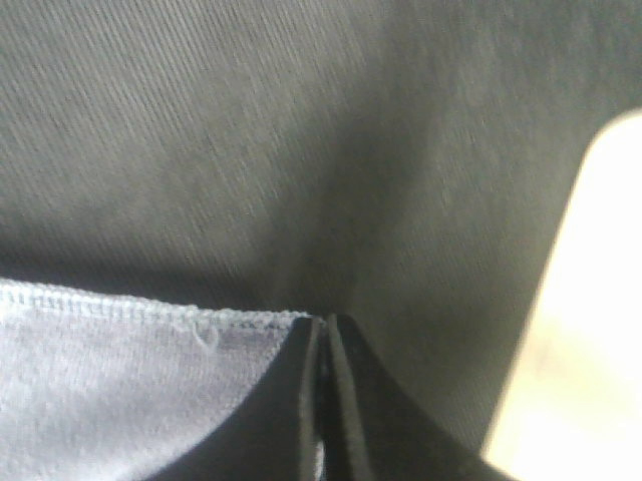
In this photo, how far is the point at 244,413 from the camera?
7.7cm

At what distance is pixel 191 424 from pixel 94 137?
85mm

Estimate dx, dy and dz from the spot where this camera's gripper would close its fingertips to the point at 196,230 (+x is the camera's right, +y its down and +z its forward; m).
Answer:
(-0.038, -0.029, 0.032)

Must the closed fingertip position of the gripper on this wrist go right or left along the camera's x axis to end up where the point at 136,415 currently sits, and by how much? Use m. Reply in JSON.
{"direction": "left", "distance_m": 0.051}

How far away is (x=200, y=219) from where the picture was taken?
0.153 metres

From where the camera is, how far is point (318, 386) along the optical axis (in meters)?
0.097

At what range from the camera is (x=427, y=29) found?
0.173 metres

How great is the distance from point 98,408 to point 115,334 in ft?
0.066

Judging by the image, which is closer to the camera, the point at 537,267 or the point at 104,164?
the point at 104,164

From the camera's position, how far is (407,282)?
177 mm

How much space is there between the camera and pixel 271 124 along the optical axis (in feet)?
0.519

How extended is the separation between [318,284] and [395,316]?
3.1cm

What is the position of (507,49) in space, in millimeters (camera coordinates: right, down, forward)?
(67, -63, 184)

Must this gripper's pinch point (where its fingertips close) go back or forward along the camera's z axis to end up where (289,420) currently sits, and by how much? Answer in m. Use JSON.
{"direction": "back", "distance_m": 0.046}

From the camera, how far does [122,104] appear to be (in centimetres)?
14.4

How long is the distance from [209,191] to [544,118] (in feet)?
0.418

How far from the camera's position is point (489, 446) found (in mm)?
188

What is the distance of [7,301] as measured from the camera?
0.434ft

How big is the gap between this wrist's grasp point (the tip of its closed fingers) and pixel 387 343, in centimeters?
6.2

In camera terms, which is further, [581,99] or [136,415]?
[581,99]

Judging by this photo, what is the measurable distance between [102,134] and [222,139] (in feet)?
0.109

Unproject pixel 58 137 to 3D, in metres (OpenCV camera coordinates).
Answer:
(-0.072, -0.024, 0.139)

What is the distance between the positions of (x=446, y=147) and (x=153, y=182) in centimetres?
10.0

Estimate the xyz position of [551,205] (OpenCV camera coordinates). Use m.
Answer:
(0.088, -0.007, 0.193)
